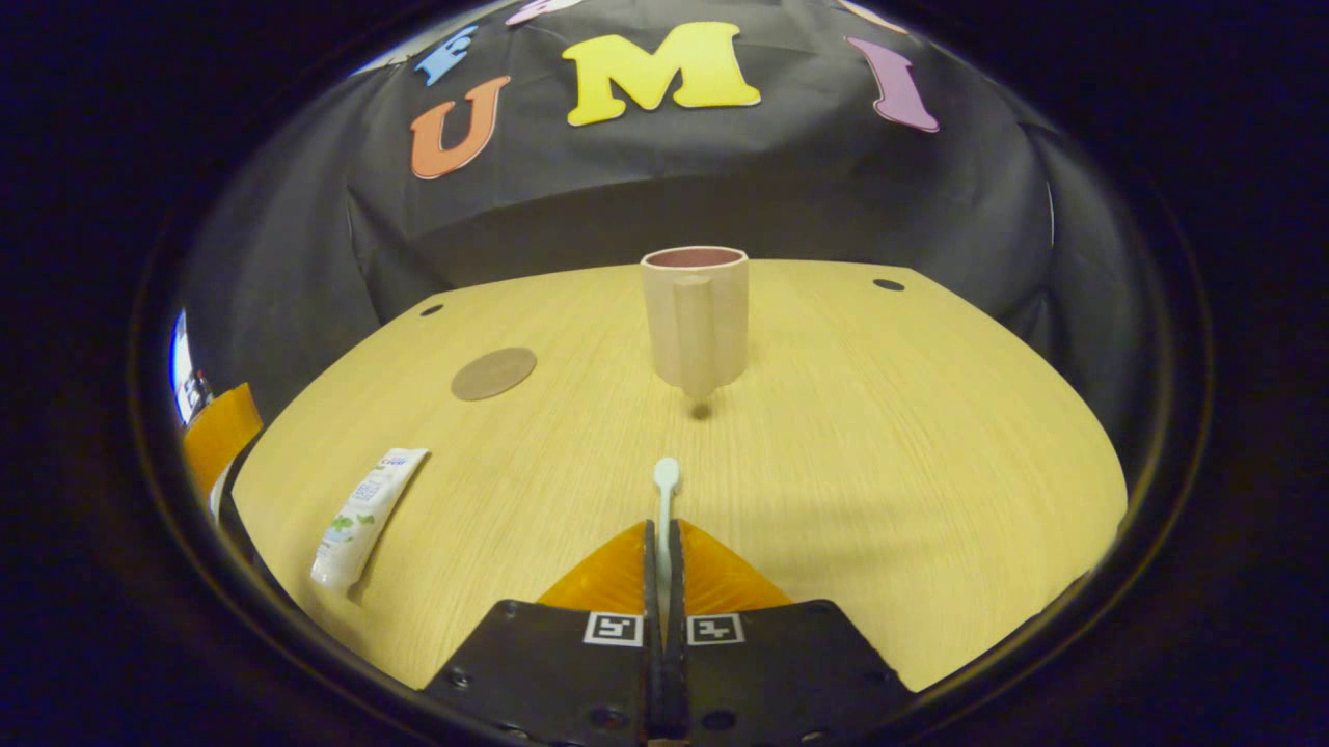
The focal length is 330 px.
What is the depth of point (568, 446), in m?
0.21
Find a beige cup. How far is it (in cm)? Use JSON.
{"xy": [694, 276], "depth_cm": 18.8}
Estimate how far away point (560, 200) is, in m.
0.51
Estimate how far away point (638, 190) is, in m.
0.50
